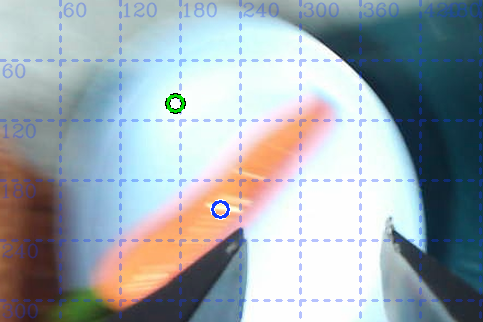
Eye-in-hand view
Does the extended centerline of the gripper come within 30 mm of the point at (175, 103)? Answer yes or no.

no

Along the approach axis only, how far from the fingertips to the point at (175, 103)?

about 153 mm

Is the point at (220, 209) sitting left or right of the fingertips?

left

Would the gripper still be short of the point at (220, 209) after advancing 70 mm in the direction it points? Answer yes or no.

yes

